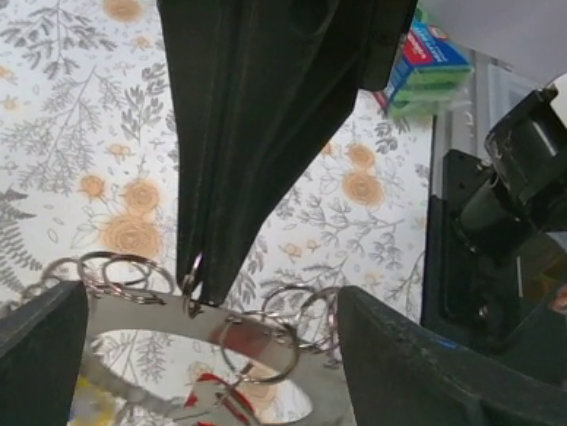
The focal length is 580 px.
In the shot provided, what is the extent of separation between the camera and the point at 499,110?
68.2 centimetres

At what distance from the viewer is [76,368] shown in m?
0.133

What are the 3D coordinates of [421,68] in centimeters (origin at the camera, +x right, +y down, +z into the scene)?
(12.9, -13.7, 56.5)

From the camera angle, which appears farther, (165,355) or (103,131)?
(103,131)

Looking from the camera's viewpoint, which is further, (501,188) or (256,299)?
(501,188)

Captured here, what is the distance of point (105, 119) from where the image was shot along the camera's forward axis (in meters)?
0.483

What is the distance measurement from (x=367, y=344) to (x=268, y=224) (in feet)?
1.167

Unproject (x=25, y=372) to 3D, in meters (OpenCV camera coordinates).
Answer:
(-0.046, 0.029, 0.097)

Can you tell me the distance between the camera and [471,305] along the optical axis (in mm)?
486

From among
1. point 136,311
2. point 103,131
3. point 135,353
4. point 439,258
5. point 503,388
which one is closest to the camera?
point 503,388

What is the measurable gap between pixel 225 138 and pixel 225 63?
0.017 metres

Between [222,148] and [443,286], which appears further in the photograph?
[443,286]

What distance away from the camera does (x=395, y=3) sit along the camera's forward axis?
0.153m

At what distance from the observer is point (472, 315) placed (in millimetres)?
481

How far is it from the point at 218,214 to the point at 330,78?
0.049m

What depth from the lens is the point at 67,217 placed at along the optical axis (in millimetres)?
415

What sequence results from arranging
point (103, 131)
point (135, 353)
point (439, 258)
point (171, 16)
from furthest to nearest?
point (439, 258) → point (103, 131) → point (135, 353) → point (171, 16)

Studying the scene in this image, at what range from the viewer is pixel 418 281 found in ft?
1.607

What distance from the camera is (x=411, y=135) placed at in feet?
1.979

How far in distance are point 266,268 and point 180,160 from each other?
311mm

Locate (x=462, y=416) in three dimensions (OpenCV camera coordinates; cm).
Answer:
(2.3, 2.6, 7.6)

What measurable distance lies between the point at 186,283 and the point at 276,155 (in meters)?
0.042
